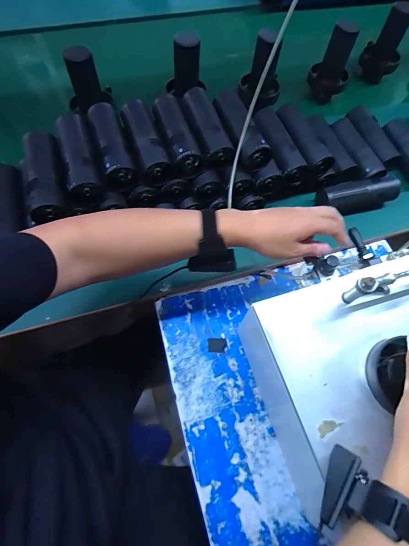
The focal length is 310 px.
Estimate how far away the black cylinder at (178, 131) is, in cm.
56.5
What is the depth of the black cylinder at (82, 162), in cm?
52.9
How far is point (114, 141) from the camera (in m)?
0.52
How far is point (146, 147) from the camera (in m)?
0.53
